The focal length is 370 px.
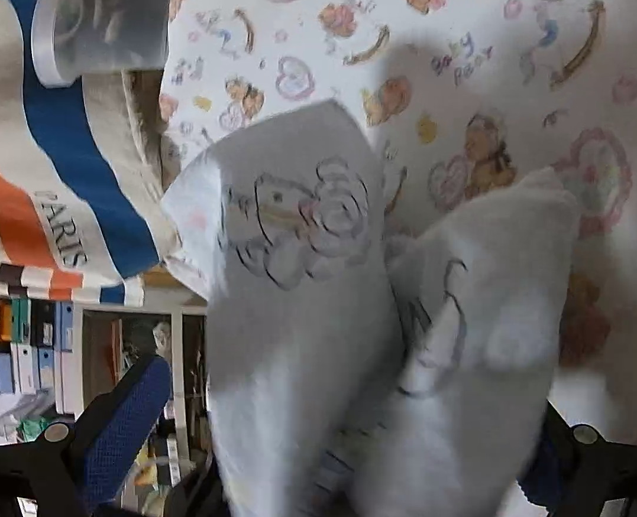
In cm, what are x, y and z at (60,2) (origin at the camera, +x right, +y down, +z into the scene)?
(-18.6, -18.2, 16.1)

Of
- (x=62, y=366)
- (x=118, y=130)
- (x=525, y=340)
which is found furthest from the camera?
(x=62, y=366)

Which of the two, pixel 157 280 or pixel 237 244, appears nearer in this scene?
pixel 237 244

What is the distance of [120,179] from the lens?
0.344 metres

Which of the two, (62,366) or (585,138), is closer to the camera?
(585,138)

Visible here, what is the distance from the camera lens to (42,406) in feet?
3.755

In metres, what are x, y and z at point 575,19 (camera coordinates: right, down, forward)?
(0.090, -0.083, 0.082)

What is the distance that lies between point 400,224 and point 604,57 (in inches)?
5.28

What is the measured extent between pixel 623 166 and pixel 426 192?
0.102 m

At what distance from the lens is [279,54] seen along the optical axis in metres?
0.218

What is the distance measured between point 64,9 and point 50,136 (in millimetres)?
140

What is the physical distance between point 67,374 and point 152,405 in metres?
1.566

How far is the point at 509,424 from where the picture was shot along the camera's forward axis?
66 mm

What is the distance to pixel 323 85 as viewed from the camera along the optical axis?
0.738ft

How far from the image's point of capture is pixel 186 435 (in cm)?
136.6

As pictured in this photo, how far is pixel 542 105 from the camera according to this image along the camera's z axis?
104mm

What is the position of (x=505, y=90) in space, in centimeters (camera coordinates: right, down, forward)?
(7.4, -6.7, 11.9)

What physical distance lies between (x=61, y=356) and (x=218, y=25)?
1539mm

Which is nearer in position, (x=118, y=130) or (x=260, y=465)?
(x=260, y=465)

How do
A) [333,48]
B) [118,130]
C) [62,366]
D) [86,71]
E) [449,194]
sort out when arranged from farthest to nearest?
1. [62,366]
2. [118,130]
3. [86,71]
4. [333,48]
5. [449,194]

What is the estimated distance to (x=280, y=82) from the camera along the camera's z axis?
23.8 cm

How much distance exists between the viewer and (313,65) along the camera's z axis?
8.47 inches

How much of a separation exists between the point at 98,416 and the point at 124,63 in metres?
0.271
